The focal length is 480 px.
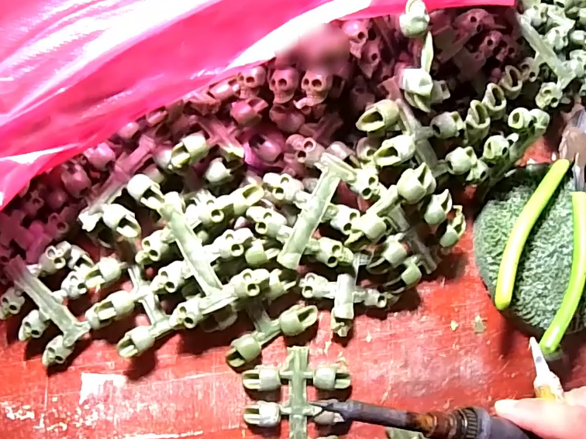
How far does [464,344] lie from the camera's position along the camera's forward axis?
0.850ft

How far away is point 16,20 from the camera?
18.2 cm

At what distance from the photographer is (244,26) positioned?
0.233 meters

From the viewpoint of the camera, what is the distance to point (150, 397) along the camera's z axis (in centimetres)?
24.5

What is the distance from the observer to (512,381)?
0.837 ft

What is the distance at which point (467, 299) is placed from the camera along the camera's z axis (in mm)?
266

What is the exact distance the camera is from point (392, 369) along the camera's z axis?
0.254m

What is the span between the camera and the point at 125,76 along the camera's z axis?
0.782 feet
